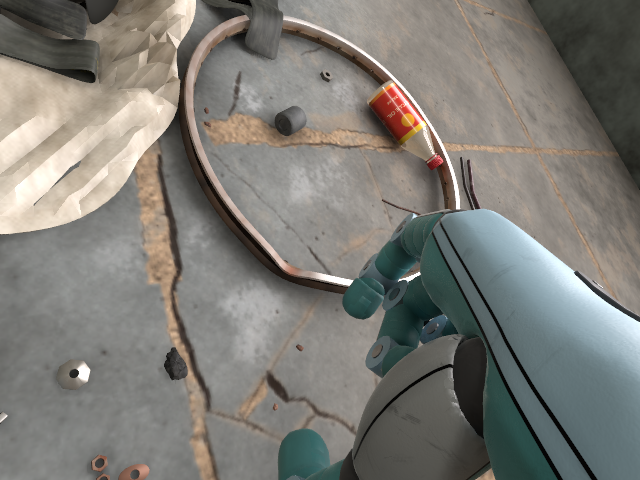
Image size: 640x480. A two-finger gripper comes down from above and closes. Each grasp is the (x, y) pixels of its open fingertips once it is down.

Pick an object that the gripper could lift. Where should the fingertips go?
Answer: [[277, 111], [299, 139]]

